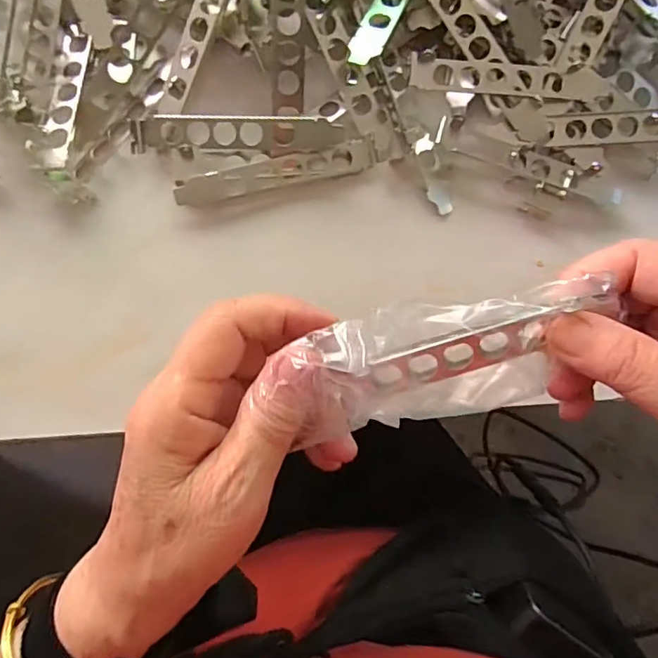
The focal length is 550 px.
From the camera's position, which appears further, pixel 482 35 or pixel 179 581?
pixel 482 35

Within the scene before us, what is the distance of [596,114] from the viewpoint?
0.32 m

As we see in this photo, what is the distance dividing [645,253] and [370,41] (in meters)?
0.18

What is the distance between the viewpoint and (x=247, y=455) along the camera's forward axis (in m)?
0.21

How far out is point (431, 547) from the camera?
0.35 meters

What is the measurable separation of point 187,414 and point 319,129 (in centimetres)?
18.1

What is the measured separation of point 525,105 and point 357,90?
4.01 inches

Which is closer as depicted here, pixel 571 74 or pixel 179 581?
pixel 179 581

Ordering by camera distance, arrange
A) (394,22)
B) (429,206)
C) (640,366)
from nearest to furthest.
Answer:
(640,366) → (394,22) → (429,206)

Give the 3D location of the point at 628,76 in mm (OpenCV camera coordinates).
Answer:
(186, -157, 327)

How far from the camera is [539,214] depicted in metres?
0.33

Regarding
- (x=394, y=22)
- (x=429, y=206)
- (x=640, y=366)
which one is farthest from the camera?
(x=429, y=206)

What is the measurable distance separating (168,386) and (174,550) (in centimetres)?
6.1

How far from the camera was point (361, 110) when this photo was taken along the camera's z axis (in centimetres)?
32.5

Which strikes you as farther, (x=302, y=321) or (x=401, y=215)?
(x=401, y=215)

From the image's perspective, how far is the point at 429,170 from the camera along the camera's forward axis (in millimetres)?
328

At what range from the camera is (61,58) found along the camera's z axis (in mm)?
322

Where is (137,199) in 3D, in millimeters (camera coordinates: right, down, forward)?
(-115, -78, 327)

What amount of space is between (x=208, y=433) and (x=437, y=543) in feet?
0.66

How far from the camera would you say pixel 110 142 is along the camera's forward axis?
325 millimetres

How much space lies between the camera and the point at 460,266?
1.098 ft

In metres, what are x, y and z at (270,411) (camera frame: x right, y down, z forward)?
(-0.022, 0.031, 0.210)

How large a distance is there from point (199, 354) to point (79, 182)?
0.565 feet
